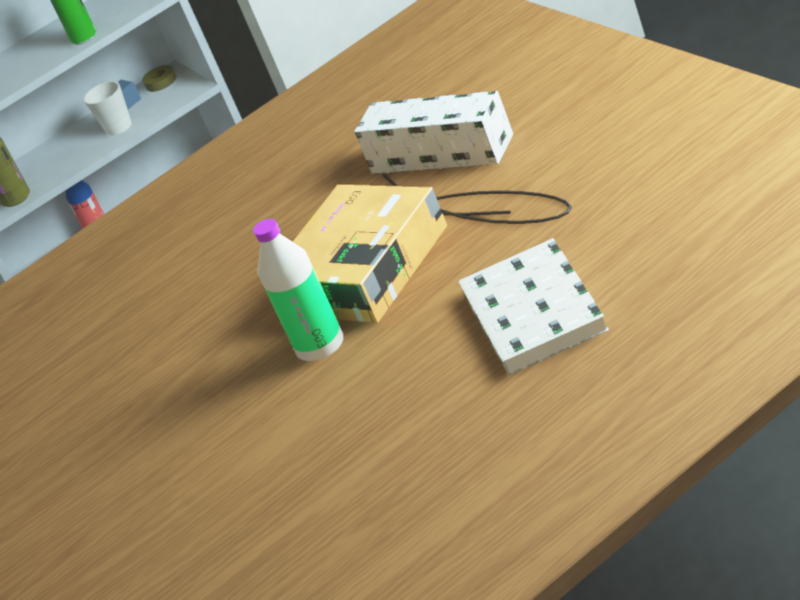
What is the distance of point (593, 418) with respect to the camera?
221.4cm

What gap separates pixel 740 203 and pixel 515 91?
50.9 centimetres

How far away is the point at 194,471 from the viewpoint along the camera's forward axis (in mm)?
2386

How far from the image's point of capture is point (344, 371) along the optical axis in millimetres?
2444

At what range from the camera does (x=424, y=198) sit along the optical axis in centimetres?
257.3

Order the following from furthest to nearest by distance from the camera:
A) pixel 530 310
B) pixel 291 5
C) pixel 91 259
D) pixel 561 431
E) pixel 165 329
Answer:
pixel 291 5, pixel 91 259, pixel 165 329, pixel 530 310, pixel 561 431

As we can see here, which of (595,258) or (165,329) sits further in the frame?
(165,329)

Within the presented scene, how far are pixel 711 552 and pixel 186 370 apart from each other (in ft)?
3.03

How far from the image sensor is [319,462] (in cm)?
231.8

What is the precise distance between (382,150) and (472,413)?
58.9cm

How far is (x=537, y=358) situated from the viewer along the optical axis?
7.638 feet

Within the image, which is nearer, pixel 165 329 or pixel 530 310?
pixel 530 310

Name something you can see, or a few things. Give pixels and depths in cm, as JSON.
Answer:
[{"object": "bottle", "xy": [296, 294], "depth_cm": 242.3}]

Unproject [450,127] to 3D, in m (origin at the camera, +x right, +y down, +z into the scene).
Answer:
(0.070, -0.238, 2.687)

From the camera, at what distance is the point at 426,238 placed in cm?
258.3

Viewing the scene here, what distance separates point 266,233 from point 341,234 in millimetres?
201

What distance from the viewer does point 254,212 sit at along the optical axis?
2.82m

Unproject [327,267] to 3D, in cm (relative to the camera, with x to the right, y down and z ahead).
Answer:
(-9.4, -4.2, 252.0)
